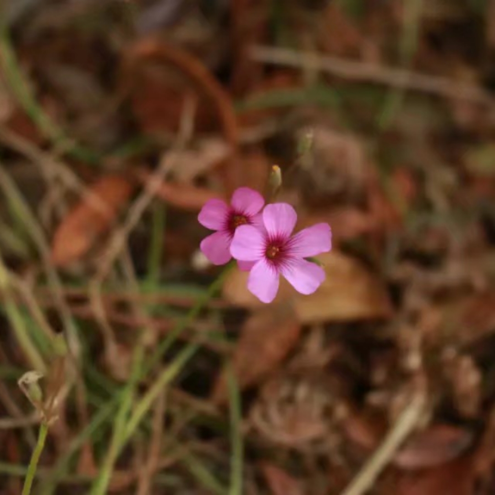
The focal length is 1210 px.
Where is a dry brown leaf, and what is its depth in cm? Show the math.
Position in the image: (329, 297)
Opposite edges: (222, 290), (387, 294)
Size in pixels = sqrt((387 - 222)**2 + (294 - 290)**2) = 165 px
Actual size ~ 4.5 cm
Distance from the camera = focal length * actual size / size in pixels = 1210 * 4.5 / 165 = 33.0 cm
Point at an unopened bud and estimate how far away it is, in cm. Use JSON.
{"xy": [274, 181], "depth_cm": 24.0}
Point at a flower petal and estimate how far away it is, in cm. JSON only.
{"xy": [263, 281], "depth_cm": 23.5}
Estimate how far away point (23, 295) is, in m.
0.315
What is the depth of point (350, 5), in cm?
39.2
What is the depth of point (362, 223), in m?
0.346
